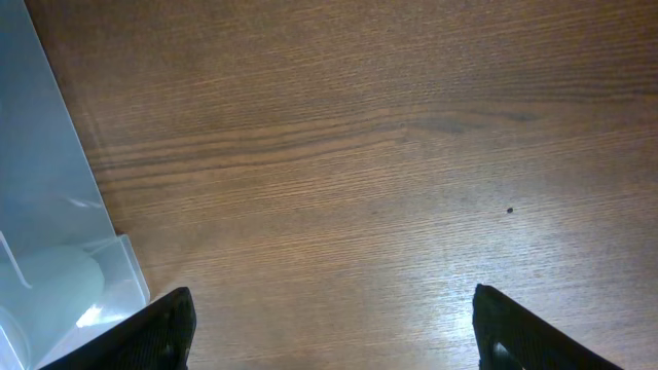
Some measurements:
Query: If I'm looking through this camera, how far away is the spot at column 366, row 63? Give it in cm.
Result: 24.5 cm
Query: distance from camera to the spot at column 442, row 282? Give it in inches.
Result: 11.3 in
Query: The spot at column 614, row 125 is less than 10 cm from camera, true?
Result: no
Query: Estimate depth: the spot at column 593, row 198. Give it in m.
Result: 0.269 m
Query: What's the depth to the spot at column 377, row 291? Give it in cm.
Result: 29.0 cm
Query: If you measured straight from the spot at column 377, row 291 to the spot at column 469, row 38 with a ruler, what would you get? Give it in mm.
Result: 213 mm
